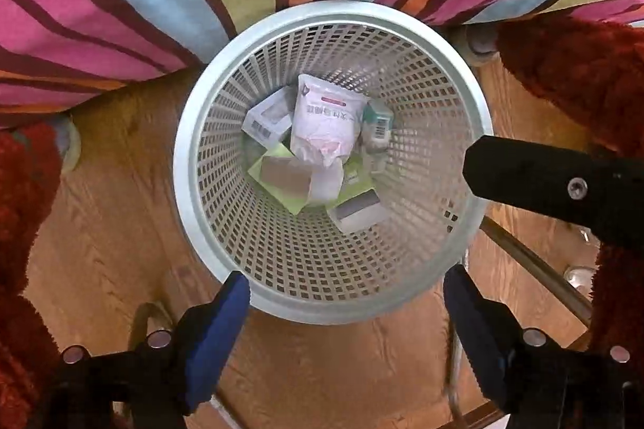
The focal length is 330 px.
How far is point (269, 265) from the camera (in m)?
0.267
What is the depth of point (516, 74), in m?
0.344
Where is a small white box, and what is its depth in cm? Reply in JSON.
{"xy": [268, 123], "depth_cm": 34.1}
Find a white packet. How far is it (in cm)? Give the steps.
Pixel: (326, 115)
Endpoints: (314, 164), (334, 84)
Apparent size = √((334 − 314)² + (164 − 84)²) = 82 px
Actual size ≈ 8.8 cm
Distance = focal length × actual size / apparent size = 330 × 8.8 / 82 = 35.4 cm
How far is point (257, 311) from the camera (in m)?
0.473
